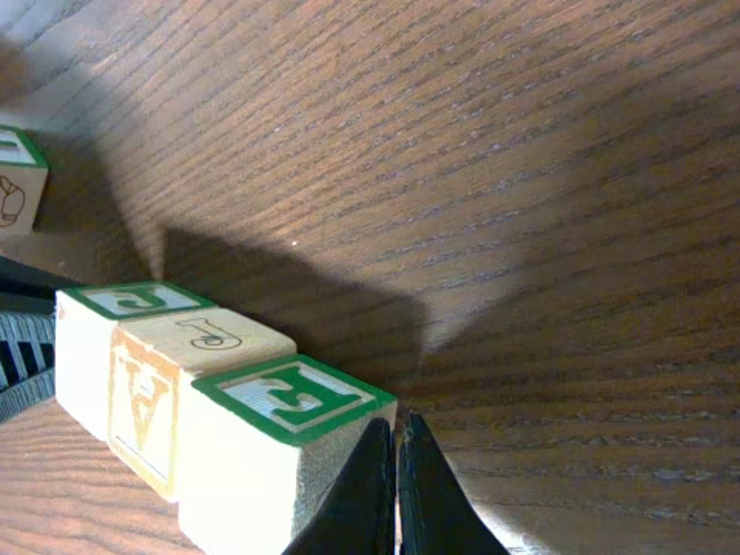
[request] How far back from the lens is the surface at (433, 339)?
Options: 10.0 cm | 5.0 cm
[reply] 10.0 cm
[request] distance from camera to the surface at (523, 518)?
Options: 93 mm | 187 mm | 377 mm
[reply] 93 mm
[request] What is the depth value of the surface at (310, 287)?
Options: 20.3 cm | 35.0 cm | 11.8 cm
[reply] 11.8 cm
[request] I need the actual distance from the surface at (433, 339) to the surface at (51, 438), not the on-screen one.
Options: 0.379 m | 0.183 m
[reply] 0.183 m
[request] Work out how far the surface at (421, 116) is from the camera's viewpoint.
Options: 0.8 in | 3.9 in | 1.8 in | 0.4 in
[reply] 3.9 in
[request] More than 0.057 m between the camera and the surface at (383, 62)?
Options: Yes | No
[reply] Yes
